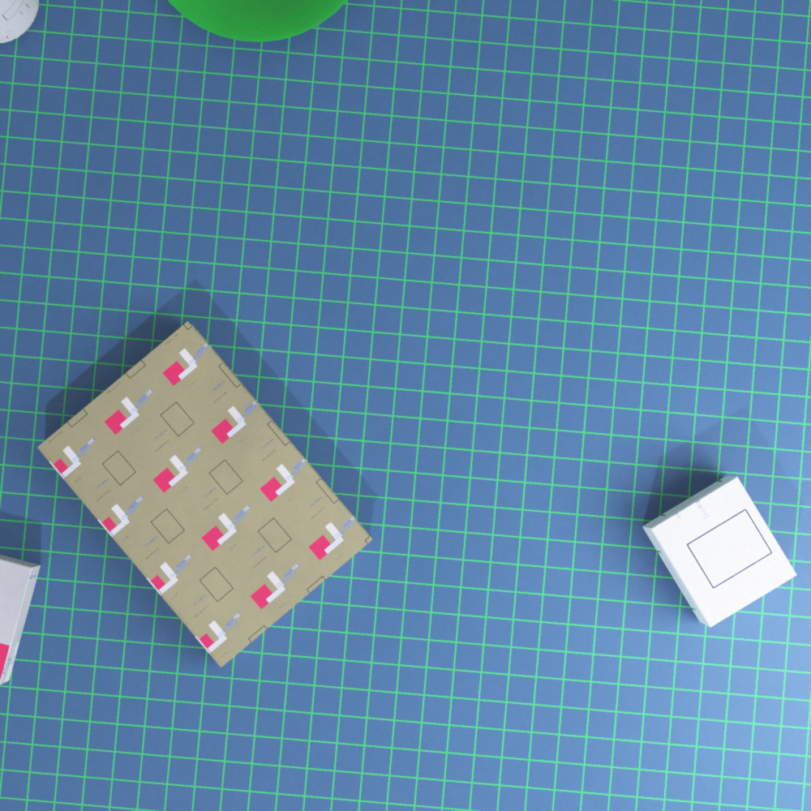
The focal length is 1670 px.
How far is the book at (204,493) from where the picture was taken, in feet? Number only.
Answer: 3.9
From the box at (719,551), how far is the book at (204,493), in feet? Number only.
Answer: 1.2
How far are the point at (795,259) and the point at (6,571) from each other, in feet? Number only.
Answer: 2.0
How far apart are the point at (772,785) and the point at (302,785) in real space, point to point, in feet? Number only.
Answer: 1.1
Report the depth value at the box at (719,551). Measure in feet. Number only.
Answer: 3.8
How far is the point at (205,544) from where the picture was taken, in feet? Number only.
Answer: 3.9
For this image, determine the depth of the point at (233,274). Measure in feet. Number only.
Answer: 4.0
How far are the point at (45,353) and the point at (205,544) from each other, in feet? Number only.
Answer: 0.6
